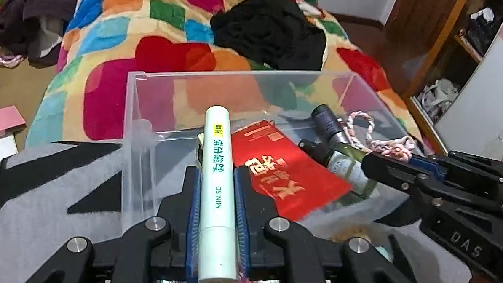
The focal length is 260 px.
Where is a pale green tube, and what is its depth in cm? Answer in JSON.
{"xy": [217, 258], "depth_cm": 8.1}
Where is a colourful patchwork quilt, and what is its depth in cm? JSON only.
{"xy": [145, 13], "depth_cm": 58.8}
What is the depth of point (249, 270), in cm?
6.7
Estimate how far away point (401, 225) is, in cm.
21.0
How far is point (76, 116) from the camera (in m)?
0.357
